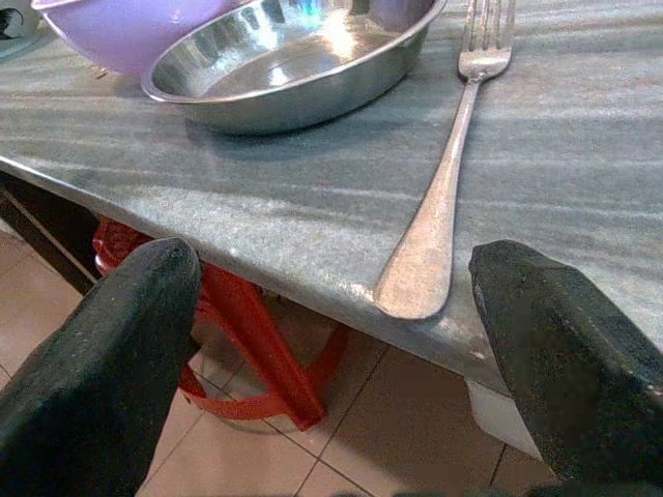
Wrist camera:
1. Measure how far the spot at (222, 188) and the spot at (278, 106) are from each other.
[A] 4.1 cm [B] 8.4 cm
A
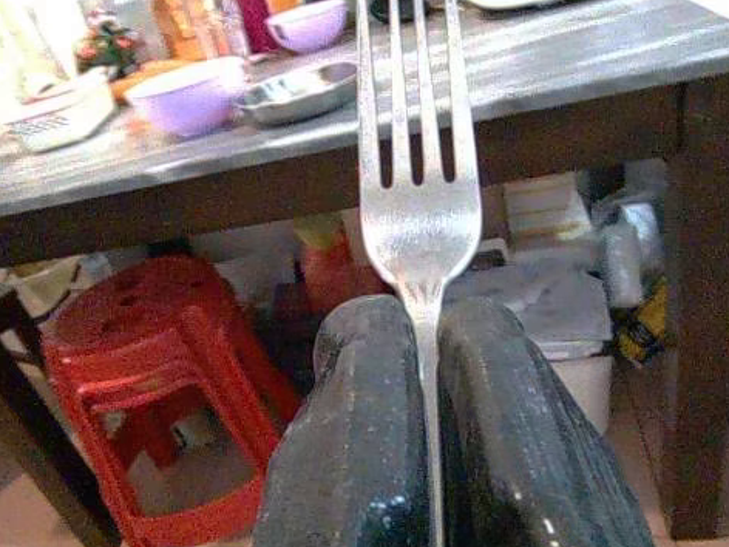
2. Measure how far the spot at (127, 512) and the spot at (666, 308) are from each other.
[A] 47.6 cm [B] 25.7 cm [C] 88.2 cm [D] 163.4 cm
C
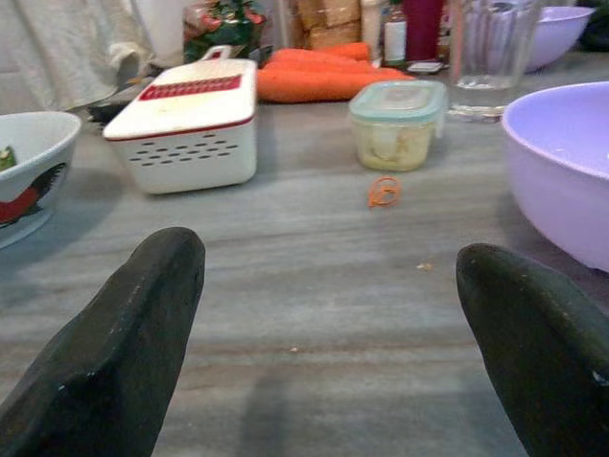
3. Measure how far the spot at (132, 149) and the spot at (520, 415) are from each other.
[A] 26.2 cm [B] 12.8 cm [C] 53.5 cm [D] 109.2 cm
A
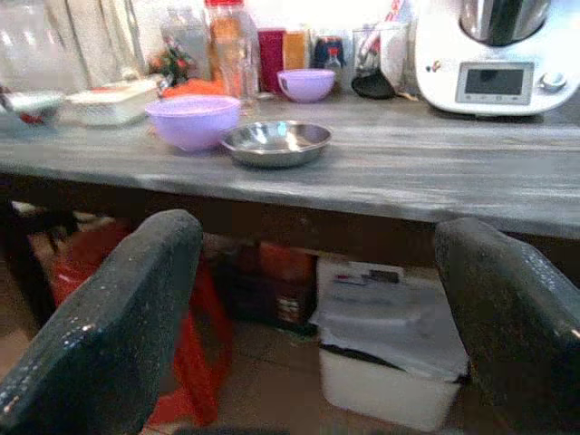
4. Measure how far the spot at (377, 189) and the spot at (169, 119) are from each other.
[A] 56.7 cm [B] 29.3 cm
B
